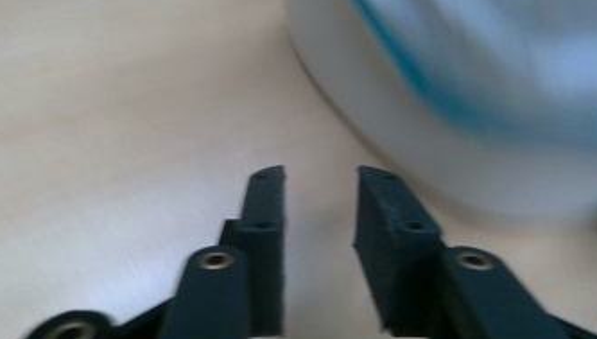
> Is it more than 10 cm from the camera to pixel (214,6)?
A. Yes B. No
A
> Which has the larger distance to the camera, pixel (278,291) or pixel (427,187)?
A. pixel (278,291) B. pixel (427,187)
B
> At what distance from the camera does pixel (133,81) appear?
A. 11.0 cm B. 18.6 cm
B
